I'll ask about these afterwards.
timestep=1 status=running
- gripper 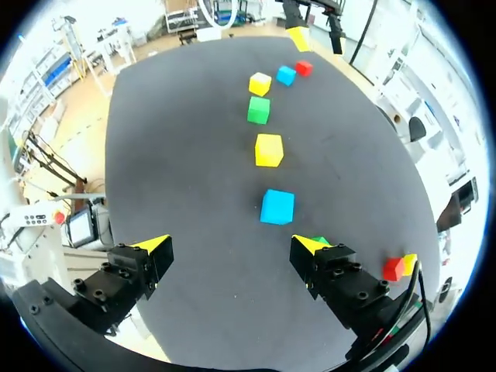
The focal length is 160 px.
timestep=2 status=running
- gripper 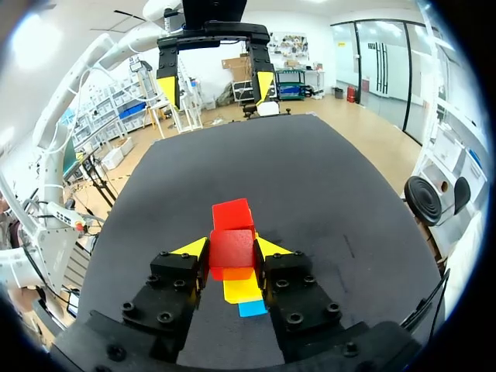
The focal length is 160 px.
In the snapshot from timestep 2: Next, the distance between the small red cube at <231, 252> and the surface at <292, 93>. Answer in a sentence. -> The actual distance between the small red cube at <231, 252> and the surface at <292, 93> is close to 4177 mm.
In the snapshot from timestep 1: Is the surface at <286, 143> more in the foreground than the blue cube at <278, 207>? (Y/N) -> N
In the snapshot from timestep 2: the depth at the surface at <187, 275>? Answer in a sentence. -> The distance from the camera to the surface at <187, 275> comes out to 67 mm.
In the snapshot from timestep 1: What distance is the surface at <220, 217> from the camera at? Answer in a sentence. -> The z-distance from the camera to the surface at <220, 217> is 188 mm.
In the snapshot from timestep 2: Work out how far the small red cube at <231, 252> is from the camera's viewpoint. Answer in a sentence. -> The small red cube at <231, 252> lies at roughly 96 mm from the camera.
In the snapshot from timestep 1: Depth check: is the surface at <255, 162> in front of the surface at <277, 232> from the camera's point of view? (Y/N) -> N
